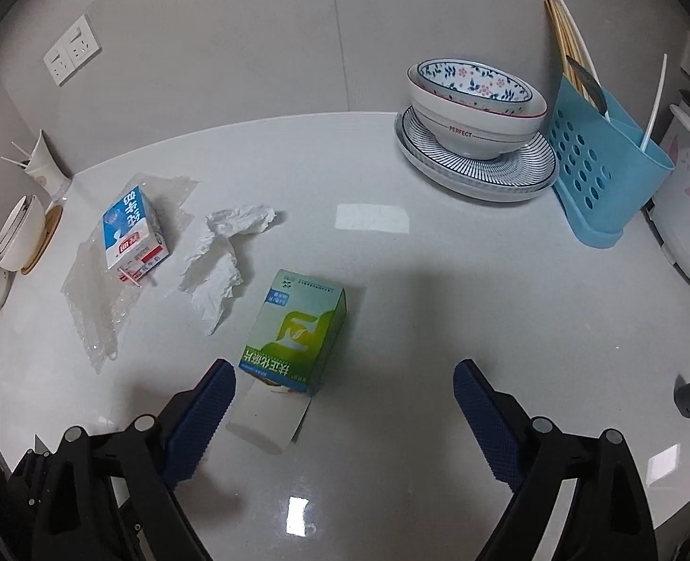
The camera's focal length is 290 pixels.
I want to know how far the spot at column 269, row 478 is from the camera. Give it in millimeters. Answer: 171 mm.
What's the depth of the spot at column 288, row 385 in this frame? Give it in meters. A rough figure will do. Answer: 0.16 m.
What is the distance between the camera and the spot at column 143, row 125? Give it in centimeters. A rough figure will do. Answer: 38 cm.
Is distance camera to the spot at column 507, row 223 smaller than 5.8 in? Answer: No.
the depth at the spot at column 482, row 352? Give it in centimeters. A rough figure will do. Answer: 20 cm.
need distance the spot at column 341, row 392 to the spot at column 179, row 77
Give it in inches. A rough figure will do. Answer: 19 in.
